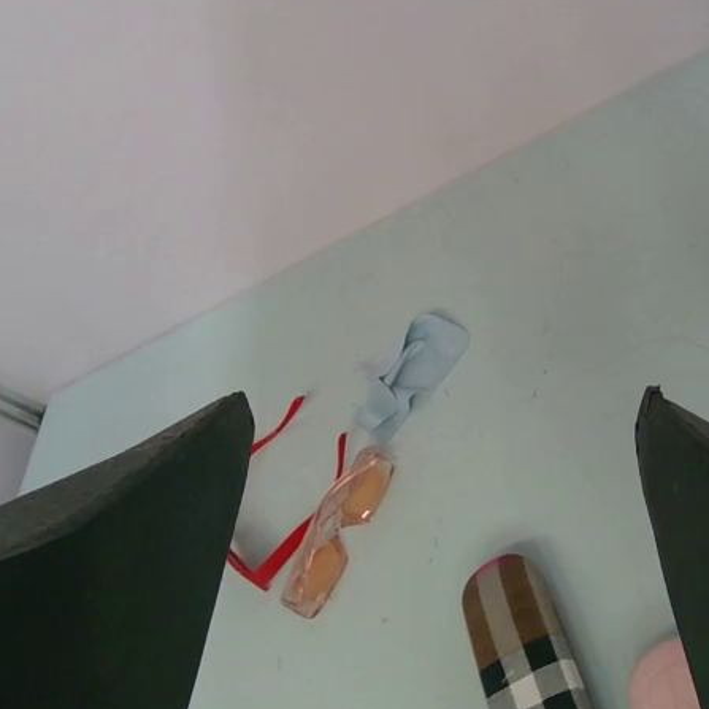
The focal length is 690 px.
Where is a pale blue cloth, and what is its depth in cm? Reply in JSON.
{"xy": [411, 368], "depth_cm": 63.7}
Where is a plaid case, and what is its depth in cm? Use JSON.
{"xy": [519, 644], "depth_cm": 42.1}
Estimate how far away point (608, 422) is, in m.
0.51
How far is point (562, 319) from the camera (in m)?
0.59
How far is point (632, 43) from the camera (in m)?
0.67
